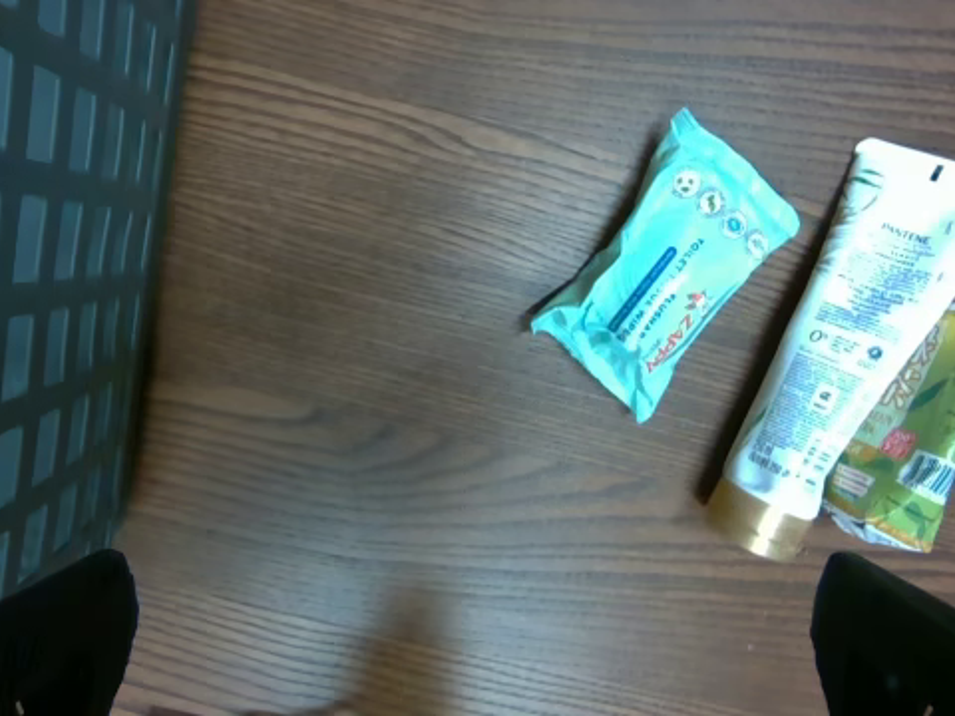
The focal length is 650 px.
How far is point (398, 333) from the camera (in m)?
0.343
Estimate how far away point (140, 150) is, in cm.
26.6
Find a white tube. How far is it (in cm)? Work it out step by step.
Position in the image: (928, 209)
Edges: (713, 521), (952, 161)
Apparent size = sqrt((952 - 713)^2 + (521 - 161)^2) = 432 px
Actual size ≈ 21.0 cm
Distance from the camera = focal length * actual size / apparent size = 650 * 21.0 / 432 = 31.6 cm
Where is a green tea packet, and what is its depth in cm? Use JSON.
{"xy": [892, 476], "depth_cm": 30.3}
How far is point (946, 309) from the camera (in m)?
0.299
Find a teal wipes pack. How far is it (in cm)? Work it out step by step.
Position in the image: (711, 221)
Edges: (585, 364), (745, 162)
Apparent size = sqrt((745 - 585)^2 + (364 - 162)^2) = 258 px
Actual size ≈ 12.3 cm
Distance from the camera = focal length * actual size / apparent size = 650 * 12.3 / 258 = 31.0 cm
